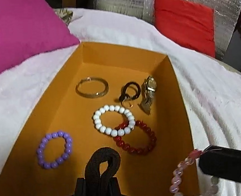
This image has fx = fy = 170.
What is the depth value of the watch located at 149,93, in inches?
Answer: 13.1 in
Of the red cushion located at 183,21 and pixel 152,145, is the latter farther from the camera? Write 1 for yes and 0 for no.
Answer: 0
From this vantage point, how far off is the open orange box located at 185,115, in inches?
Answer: 8.9 in
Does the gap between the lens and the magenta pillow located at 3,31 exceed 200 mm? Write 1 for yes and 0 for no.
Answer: 1
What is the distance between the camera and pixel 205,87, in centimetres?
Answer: 43.4 cm
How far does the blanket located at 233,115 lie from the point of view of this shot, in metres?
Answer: 0.363 m
